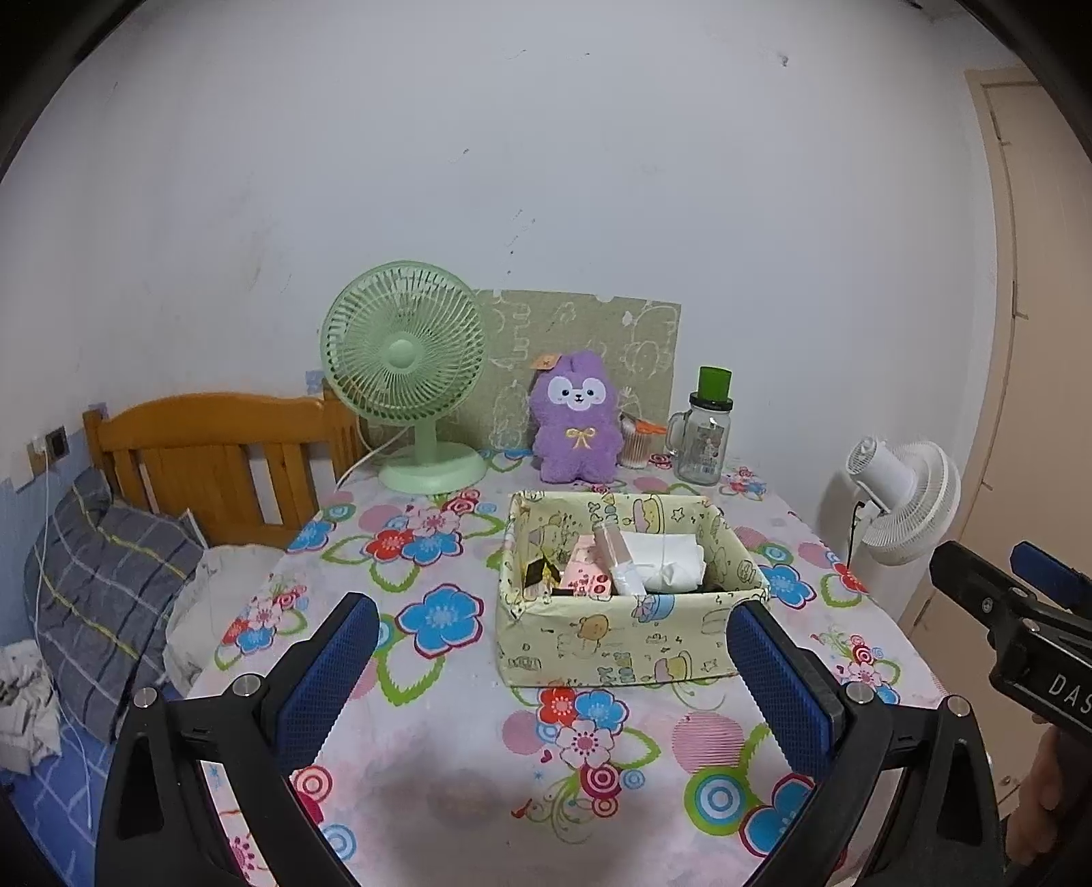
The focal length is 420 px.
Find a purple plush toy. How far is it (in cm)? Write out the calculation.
Pixel: (577, 420)
Edge pixels: (536, 421), (618, 415)
Size in the image = sqrt((618 - 536)**2 + (421 - 415)**2) = 82 px
True size ~ 12.9 cm
Distance from the camera = focal length * true size / size in the image = 420 * 12.9 / 82 = 66.1 cm
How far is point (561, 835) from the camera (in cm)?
18.7
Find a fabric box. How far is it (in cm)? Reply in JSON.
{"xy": [615, 635], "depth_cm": 26.7}
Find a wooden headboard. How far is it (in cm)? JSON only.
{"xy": [205, 451], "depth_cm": 68.5}
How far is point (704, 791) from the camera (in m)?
0.211
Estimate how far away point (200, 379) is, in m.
0.643
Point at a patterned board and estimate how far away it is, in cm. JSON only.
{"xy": [587, 342], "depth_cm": 69.6}
